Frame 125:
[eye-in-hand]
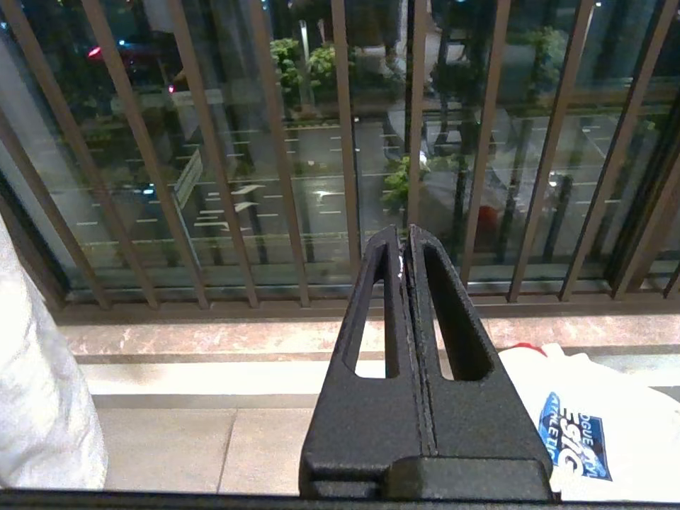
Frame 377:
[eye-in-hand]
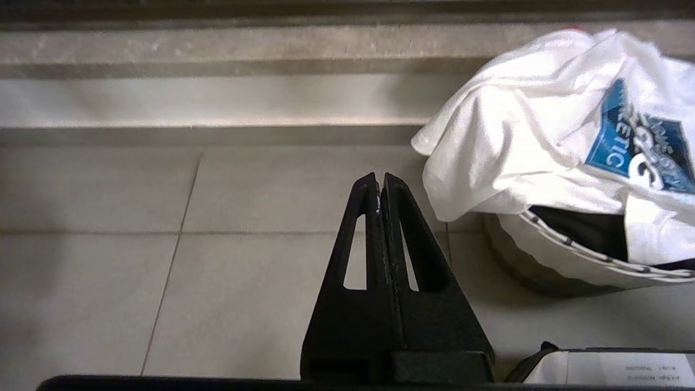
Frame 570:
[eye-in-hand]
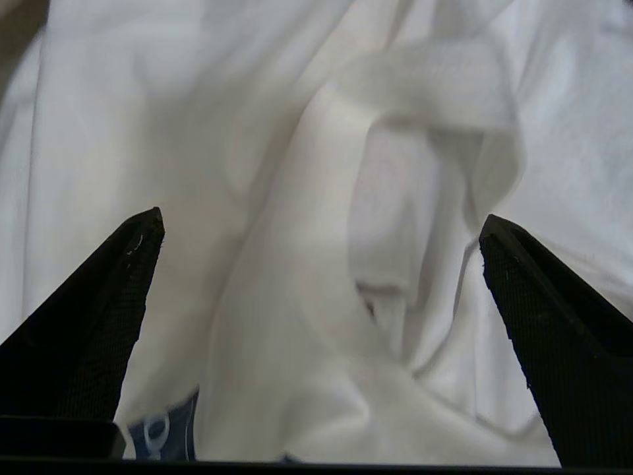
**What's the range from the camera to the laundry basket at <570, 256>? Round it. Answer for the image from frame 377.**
43 centimeters or so.

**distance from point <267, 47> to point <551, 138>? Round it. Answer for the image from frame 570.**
About 13 centimeters, straight-line.

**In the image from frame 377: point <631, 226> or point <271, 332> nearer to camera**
That's point <631, 226>.

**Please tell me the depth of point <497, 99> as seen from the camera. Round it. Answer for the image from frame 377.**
45 centimeters or so.

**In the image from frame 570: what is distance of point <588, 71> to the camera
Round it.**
It's roughly 20 centimeters from the lens.

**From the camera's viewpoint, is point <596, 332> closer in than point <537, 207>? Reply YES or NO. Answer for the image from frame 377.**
NO.

